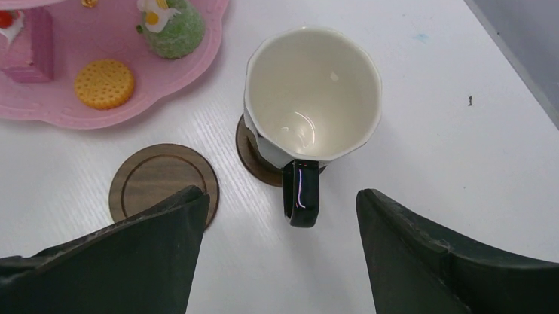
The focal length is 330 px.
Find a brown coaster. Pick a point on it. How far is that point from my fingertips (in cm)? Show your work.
Where the fingertips would meet: pixel (281, 195), depth ≈ 14.9 cm
Brown coaster: pixel (166, 168), depth ≈ 27.8 cm
Ahead = object depth − fingertip depth = 27.8 − 14.9 = 12.9 cm
Right of the fingertips ≈ -10.1 cm
Down from the fingertips ≈ -0.8 cm
Distance = √(ahead² + right² + down²) = √(12.9² + (-10.1)² + (-0.8)²) = 16.4 cm
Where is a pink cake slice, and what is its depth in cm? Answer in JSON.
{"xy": [24, 57], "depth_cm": 25.2}
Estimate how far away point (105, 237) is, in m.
0.079
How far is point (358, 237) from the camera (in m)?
0.291
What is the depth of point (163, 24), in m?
0.270
